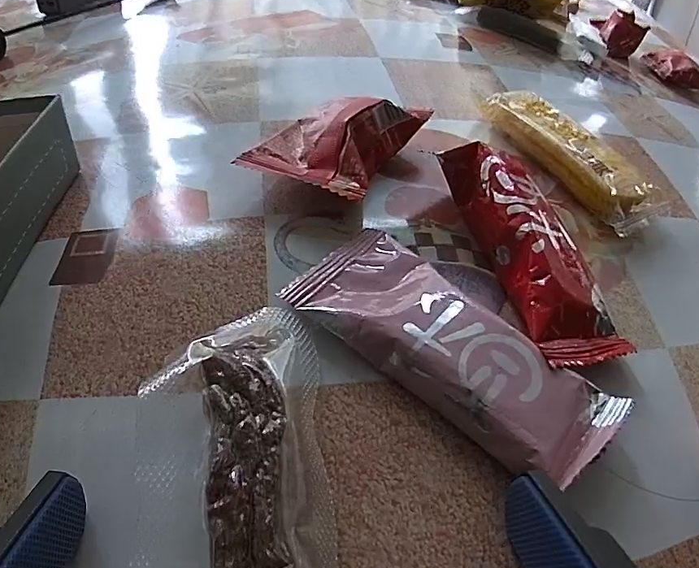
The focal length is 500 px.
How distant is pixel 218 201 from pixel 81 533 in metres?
0.115

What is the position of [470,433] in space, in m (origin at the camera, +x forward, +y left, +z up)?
(0.115, -0.030, -0.036)

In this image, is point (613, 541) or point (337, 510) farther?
point (337, 510)

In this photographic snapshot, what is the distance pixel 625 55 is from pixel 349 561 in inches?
15.49

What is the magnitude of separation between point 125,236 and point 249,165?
4.8cm

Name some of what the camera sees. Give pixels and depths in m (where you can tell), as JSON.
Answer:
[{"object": "red packet", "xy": [525, 244], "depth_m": 0.140}, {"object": "crumpled red bag", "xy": [338, 146], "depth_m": 0.162}, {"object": "yellow-filled clear pack", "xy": [565, 155]}, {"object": "patterned table", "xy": [175, 105], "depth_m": 0.209}, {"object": "mauve packet", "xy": [453, 357], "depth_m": 0.119}]

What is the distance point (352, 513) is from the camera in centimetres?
10.5

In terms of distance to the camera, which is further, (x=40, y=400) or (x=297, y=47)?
(x=297, y=47)

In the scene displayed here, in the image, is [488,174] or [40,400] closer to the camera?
[40,400]

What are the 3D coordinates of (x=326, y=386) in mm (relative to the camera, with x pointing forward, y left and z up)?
(126, 6, -26)

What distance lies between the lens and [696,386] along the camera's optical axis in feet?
0.444

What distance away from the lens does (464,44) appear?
0.913 ft

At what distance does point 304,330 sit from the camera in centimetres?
13.5

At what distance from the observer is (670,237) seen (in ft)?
0.597

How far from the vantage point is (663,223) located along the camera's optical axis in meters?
0.187

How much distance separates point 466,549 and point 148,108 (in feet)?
0.701

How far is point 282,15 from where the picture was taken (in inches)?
11.36

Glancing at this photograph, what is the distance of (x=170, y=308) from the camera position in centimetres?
13.7
